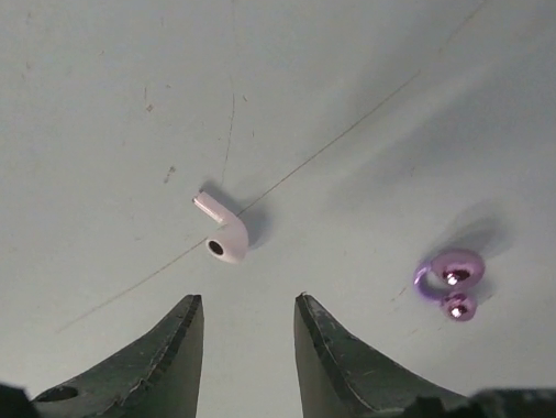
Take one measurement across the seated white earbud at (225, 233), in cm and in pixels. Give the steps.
True size ≈ 2.6 cm
Edges: (216, 201), (233, 263)
Size in pixels = √((233 - 216)² + (263 - 201)²) = 64 px
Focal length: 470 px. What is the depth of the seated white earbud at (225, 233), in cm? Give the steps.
Distance from the camera = focal length × true size / size in pixels = 470 × 2.6 / 64 = 19.1 cm
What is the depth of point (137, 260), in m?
0.202
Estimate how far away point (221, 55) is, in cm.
17.5
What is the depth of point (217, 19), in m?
0.171
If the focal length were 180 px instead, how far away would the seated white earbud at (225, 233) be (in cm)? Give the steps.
Distance from the camera = focal length × true size / size in pixels = 180 × 2.6 / 64 = 7.3 cm
